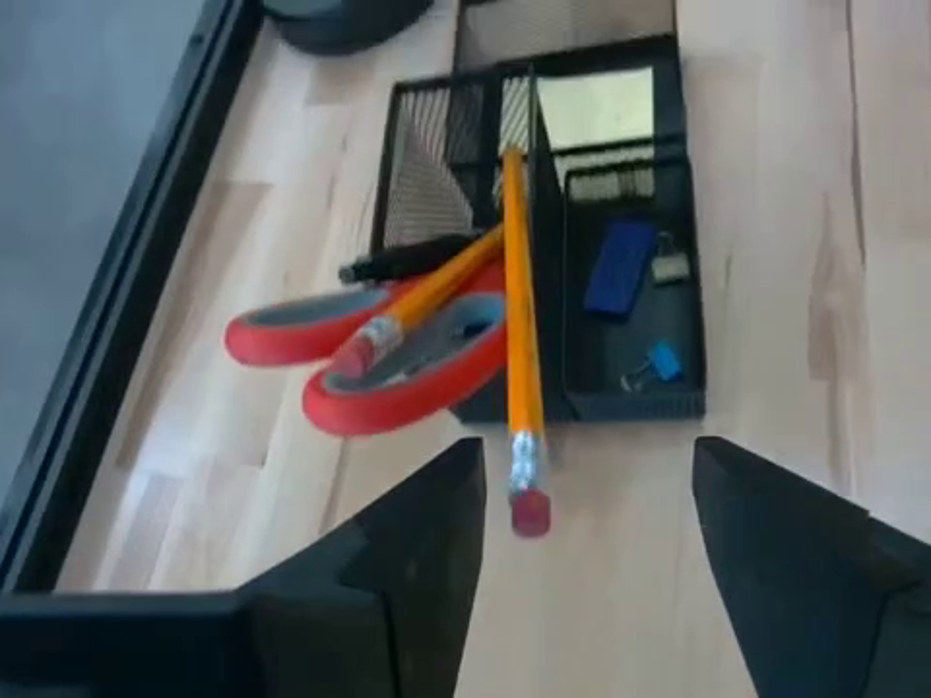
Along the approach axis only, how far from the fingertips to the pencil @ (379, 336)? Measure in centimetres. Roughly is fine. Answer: Approx. 4 cm
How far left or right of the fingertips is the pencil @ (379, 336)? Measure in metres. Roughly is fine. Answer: Left 0.04 m
